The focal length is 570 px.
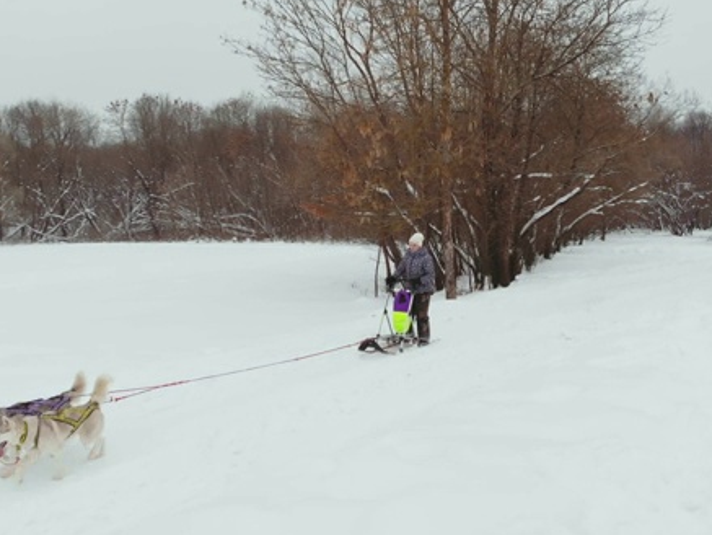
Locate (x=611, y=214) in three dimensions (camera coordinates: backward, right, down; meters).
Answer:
(-35.60, 16.57, -3.43)

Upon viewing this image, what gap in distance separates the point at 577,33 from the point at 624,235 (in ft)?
158

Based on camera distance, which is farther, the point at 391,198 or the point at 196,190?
the point at 196,190

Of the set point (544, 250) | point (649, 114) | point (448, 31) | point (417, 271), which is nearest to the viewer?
point (417, 271)

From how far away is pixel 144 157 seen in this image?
6666 cm

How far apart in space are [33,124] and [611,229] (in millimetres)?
63908

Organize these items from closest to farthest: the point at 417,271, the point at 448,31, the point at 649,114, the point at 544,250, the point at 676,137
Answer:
1. the point at 417,271
2. the point at 448,31
3. the point at 649,114
4. the point at 544,250
5. the point at 676,137

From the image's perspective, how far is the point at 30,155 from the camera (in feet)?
202

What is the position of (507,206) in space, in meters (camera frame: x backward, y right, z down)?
(-18.93, 5.15, -2.07)

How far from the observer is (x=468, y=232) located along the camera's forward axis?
20392 mm

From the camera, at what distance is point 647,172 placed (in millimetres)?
28859

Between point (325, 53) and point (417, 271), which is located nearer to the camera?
point (417, 271)

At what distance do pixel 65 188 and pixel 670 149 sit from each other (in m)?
57.9

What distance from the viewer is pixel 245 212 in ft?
199

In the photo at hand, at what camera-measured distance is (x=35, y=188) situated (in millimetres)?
60372

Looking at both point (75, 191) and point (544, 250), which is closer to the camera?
point (544, 250)

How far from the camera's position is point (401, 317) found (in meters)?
9.93

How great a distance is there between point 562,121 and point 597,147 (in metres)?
2.10

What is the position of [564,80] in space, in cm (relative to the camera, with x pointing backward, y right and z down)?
(-1851, 699, -625)

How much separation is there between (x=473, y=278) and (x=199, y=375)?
544 inches

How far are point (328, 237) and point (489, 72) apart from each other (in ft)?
95.9

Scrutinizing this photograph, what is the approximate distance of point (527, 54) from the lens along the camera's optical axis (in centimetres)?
1748

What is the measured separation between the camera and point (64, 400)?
6.24 metres
